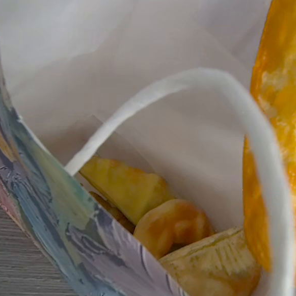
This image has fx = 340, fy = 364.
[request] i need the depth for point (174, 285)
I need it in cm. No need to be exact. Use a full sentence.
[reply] From the viewpoint of this photo, point (174, 285) is 11 cm away.
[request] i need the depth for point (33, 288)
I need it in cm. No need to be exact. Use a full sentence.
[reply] From the viewpoint of this photo, point (33, 288) is 34 cm away.
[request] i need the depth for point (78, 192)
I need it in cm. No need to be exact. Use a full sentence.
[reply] From the viewpoint of this photo, point (78, 192) is 12 cm away.
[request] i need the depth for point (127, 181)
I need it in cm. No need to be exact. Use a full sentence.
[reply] From the viewpoint of this photo, point (127, 181) is 33 cm away.
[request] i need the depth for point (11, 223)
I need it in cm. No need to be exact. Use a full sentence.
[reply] From the viewpoint of this photo, point (11, 223) is 36 cm away.
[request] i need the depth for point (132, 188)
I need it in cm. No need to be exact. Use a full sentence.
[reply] From the viewpoint of this photo, point (132, 188) is 33 cm away.
